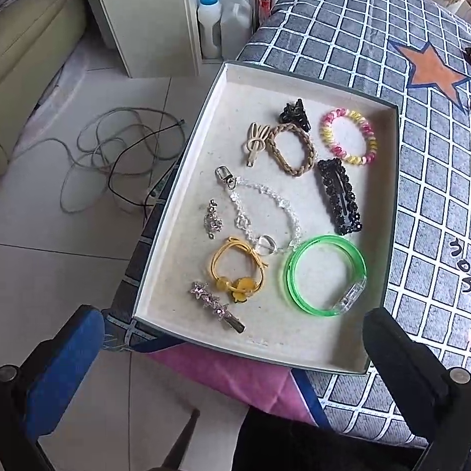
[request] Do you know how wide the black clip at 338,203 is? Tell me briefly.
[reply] The black clip at 338,203: about 3.4 cm.
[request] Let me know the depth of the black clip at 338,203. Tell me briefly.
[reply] 30.6 cm or so.
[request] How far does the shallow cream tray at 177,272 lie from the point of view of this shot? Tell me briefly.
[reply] Depth: 30.0 cm.
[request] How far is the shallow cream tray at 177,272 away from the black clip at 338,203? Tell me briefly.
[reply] Close to 17.7 cm.
